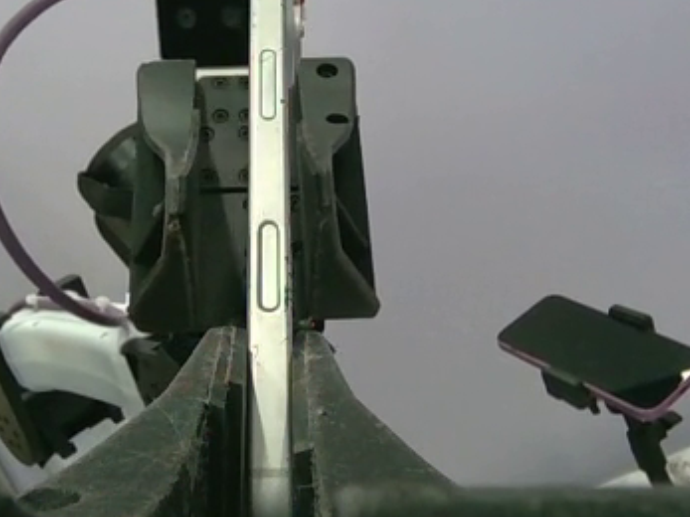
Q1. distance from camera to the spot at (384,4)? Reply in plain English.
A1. Close to 80.2cm.

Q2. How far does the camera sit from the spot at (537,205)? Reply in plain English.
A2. Approximately 84.1cm.

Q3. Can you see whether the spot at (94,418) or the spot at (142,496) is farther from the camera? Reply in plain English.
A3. The spot at (94,418).

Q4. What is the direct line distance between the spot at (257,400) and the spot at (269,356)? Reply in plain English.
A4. I'd say 0.8cm.

